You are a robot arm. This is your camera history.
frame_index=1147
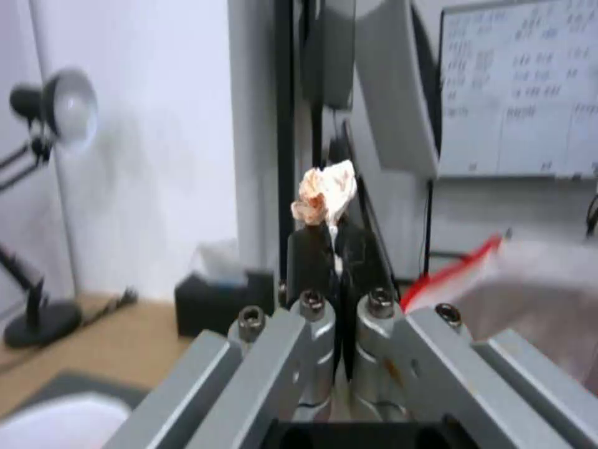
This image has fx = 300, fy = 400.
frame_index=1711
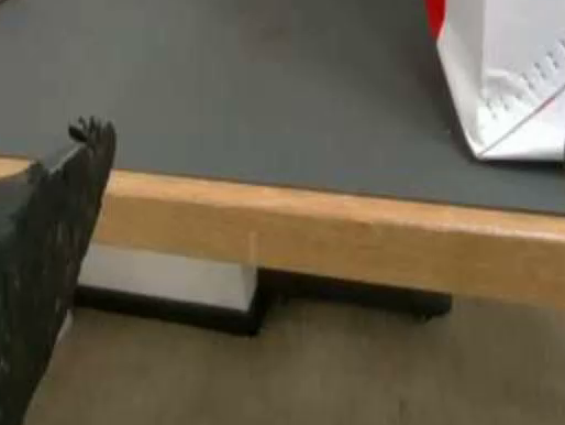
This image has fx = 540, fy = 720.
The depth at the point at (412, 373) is 3.7 ft.
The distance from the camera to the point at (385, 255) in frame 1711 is 0.7 ft.
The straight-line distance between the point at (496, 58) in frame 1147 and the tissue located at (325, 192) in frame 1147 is 9.0 ft.
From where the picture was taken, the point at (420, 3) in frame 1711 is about 1.1 ft away.
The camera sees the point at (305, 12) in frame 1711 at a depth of 1.1 ft.
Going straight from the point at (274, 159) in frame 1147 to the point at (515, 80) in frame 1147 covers 7.4 ft.
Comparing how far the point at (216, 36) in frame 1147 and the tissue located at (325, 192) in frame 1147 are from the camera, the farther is the point at (216, 36) in frame 1147.
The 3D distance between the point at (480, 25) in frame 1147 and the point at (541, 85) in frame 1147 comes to 1.8 ft.
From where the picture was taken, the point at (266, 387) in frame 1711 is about 3.7 ft away.
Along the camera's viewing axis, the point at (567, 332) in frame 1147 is 0.9 ft out.
